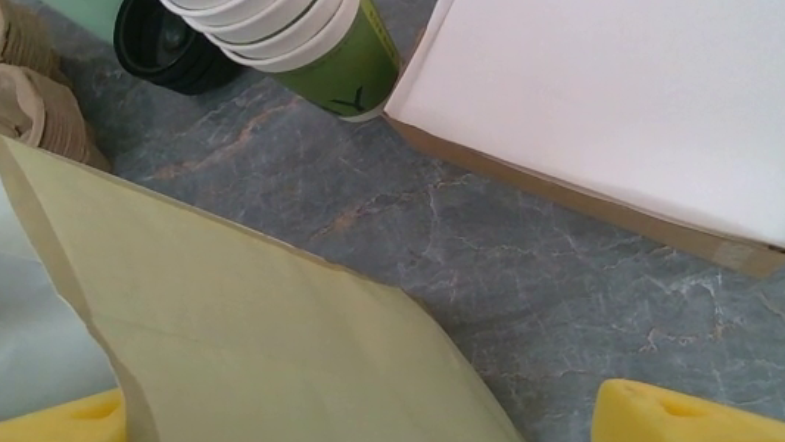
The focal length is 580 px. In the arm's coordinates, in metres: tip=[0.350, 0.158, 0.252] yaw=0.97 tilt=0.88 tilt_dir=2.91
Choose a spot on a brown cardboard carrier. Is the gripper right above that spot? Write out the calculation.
Brown cardboard carrier: pixel (748, 257)
Where the gripper would land: (565, 400)
Error right in the picture ~ 0.090 m
Error up in the picture ~ 0.060 m
Picture right, in the arm's axes = (cos(yaw), sin(yaw)) = (cos(0.97), sin(0.97)) = (0.565, 0.825)
Picture up, in the arm's axes = (-sin(yaw), cos(yaw)) = (-0.825, 0.565)
Move = error right * picture right + error up * picture up = 0.090 * (0.565, 0.825) + 0.060 * (-0.825, 0.565) = (0.001, 0.108) m
New position = tip + move = (0.350, 0.158) + (0.001, 0.108) = (0.351, 0.266) m
Length of the move = sqrt(0.001**2 + 0.108**2) = 0.108 m
Lined up (within 0.02 m)? 0.108 >= 0.02, so no
